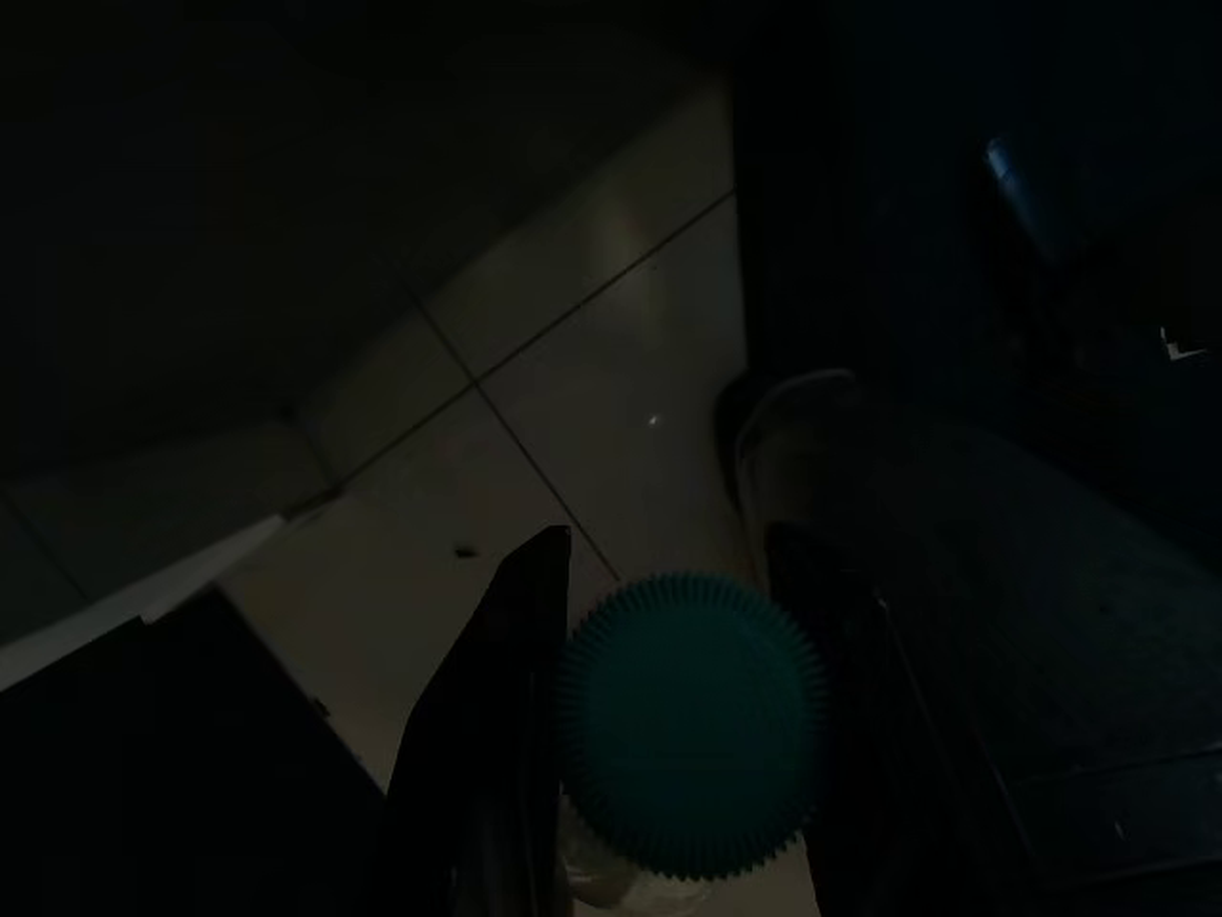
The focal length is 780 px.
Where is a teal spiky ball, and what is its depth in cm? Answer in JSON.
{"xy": [694, 688], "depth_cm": 7.3}
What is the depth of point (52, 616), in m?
0.373
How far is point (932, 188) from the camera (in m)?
0.570
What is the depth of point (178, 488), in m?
0.495
